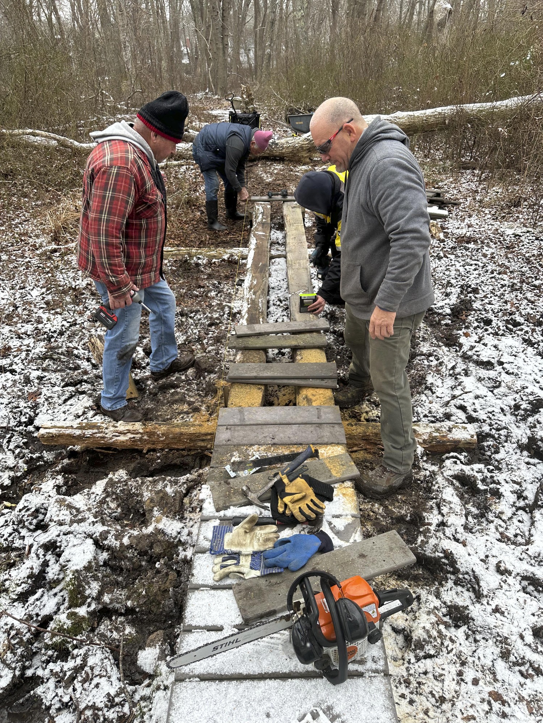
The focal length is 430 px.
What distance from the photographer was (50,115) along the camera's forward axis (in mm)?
8484

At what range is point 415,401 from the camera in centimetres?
341

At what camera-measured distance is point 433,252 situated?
5328 mm

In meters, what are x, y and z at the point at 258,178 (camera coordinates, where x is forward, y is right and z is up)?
(8.16, -0.25, 3.51)

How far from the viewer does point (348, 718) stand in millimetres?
1453

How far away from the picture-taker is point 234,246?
591 cm

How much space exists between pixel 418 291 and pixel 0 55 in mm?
9982

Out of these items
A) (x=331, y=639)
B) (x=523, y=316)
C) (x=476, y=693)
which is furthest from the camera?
(x=523, y=316)

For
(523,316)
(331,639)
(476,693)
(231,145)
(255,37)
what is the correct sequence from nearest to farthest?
(331,639), (476,693), (523,316), (231,145), (255,37)

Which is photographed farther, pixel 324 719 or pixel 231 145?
pixel 231 145

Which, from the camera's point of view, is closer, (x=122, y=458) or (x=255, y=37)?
(x=122, y=458)

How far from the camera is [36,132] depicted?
314 inches

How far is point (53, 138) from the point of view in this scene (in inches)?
321

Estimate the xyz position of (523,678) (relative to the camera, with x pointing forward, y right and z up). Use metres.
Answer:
(1.88, 1.11, -1.40)

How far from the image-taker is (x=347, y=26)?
1091 centimetres

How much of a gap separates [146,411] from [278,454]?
4.24ft

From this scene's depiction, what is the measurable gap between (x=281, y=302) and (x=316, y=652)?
3.55 meters

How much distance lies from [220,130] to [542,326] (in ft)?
14.7

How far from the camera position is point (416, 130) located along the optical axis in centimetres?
809

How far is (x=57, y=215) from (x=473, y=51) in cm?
758

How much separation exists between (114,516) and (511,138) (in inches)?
307

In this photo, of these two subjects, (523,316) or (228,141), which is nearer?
(523,316)

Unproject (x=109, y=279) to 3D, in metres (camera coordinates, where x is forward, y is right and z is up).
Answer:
(2.58, -0.98, 0.50)
